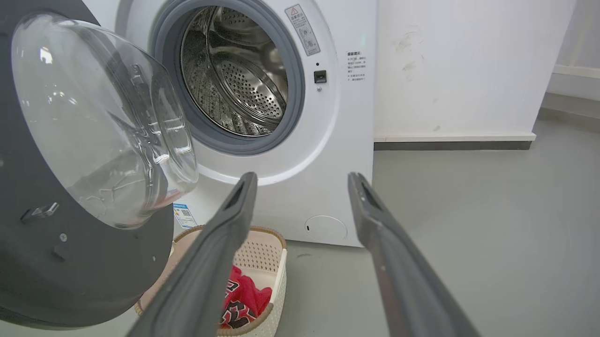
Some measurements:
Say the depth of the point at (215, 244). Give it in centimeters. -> Approx. 8 centimeters.
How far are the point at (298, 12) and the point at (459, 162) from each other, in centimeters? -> Approx. 91 centimeters.
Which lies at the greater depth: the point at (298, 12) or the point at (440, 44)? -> The point at (440, 44).
